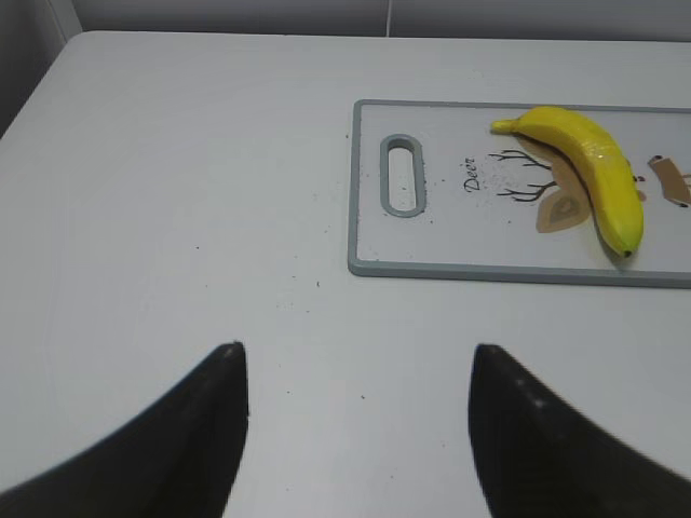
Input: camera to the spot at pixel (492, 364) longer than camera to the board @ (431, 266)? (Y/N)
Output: N
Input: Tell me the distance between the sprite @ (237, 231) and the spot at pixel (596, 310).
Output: not in frame
